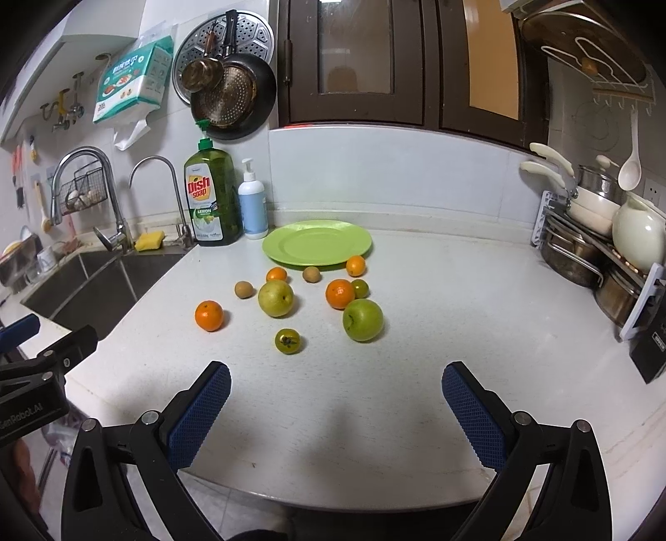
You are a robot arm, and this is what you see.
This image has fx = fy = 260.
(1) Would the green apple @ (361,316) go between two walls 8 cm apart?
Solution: Yes
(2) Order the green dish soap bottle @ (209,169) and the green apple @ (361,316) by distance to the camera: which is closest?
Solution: The green apple
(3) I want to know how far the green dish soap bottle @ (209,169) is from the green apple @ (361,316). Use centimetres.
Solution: 43.4 cm
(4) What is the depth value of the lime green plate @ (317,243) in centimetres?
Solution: 53.6 cm
